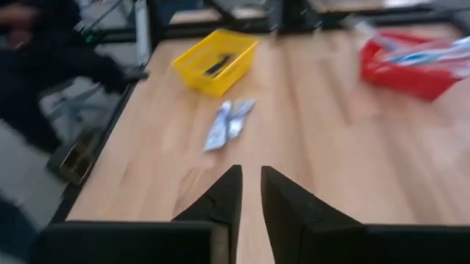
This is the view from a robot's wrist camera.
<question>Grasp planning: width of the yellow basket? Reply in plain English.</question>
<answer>The physical width of the yellow basket comes out to 7 inches.</answer>
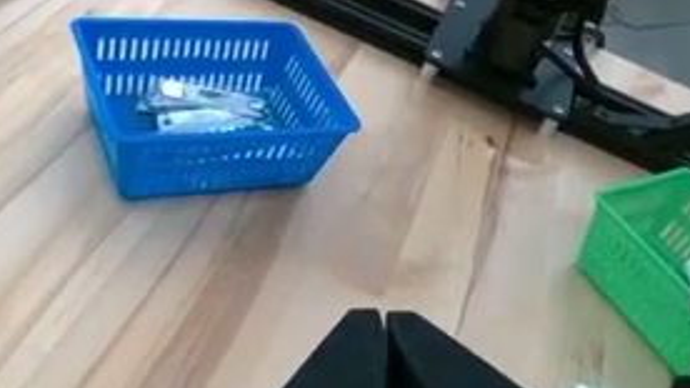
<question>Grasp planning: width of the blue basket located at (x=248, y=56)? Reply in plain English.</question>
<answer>The physical width of the blue basket located at (x=248, y=56) comes out to 6 inches.</answer>
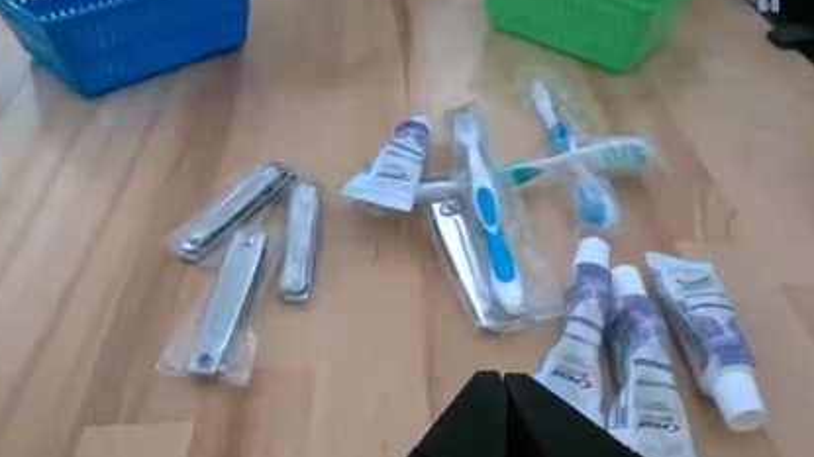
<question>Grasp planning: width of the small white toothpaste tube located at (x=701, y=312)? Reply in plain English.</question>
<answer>The physical width of the small white toothpaste tube located at (x=701, y=312) comes out to 1 inch.</answer>
